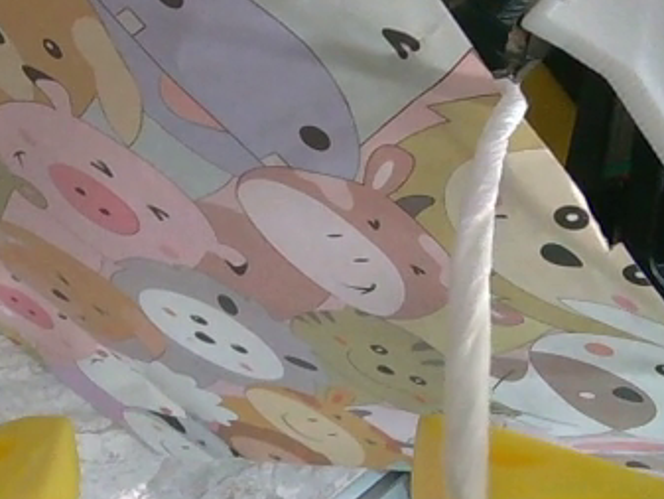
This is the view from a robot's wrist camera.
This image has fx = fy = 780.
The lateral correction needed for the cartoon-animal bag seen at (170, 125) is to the left.
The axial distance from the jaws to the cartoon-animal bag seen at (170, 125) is 8 cm.
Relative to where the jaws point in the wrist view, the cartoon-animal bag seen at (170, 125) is 1 cm up.
